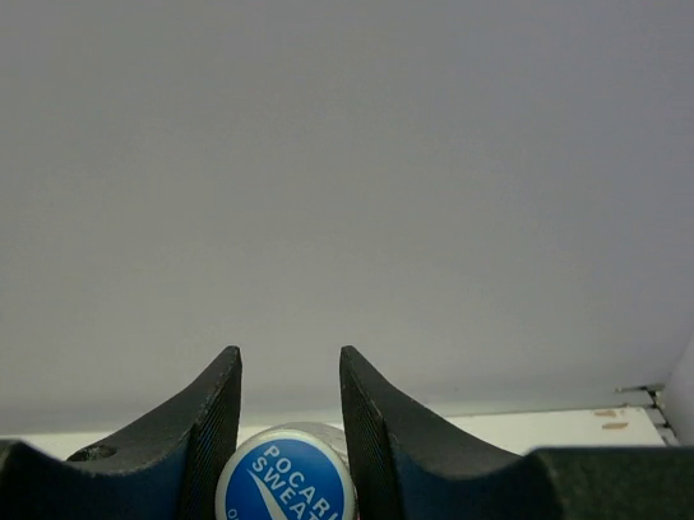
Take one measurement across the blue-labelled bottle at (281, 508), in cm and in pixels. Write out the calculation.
Actual span ≈ 2.8 cm
Edge pixels: (216, 514), (355, 502)
Span in the image = √((355 - 216)² + (514 - 502)²) = 140 px
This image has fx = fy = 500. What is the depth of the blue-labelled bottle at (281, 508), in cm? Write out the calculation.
Depth = focal length · actual span / span in the image = 500 · 2.8 / 140 = 10.0 cm
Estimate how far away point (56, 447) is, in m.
0.72
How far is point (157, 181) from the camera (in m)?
0.49
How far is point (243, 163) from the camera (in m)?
0.48
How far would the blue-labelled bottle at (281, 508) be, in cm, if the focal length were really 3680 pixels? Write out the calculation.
Depth = focal length · actual span / span in the image = 3680 · 2.8 / 140 = 73.6 cm
